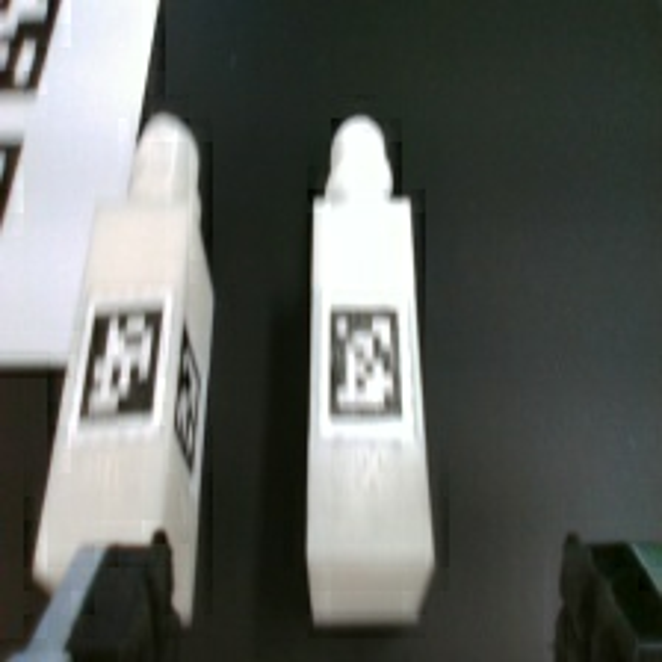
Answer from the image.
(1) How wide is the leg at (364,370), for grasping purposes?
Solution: 28 mm.
